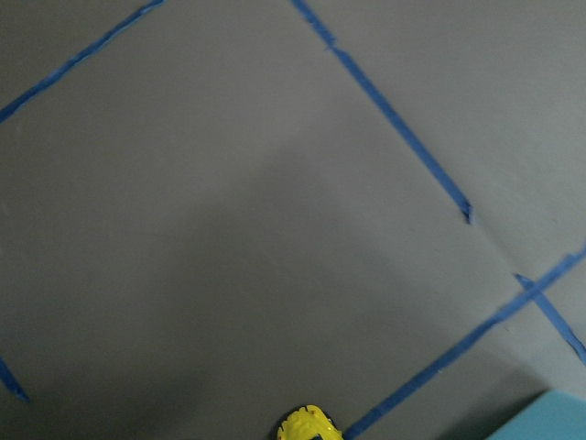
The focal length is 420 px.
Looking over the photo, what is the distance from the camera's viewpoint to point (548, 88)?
1.215 ft

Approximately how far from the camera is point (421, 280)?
35.9cm

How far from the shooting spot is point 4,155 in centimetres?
36.8

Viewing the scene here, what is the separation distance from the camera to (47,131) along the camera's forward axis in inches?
14.52

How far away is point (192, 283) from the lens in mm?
359

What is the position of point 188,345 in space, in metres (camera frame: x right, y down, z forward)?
(-0.089, 0.106, 0.355)

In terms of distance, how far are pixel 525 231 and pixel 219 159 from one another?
0.269 m

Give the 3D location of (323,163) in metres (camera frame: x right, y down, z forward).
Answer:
(0.025, -0.047, 0.366)

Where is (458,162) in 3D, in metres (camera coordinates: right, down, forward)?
(0.142, -0.048, 0.366)

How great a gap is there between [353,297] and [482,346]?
115mm

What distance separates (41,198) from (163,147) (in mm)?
114

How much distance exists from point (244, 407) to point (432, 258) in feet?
0.659

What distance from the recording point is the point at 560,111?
1.211 feet

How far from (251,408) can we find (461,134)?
294 mm

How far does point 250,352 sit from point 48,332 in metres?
0.171

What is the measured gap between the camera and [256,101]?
1.213 feet

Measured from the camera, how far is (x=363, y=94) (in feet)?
1.213

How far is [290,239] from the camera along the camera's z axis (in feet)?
1.185
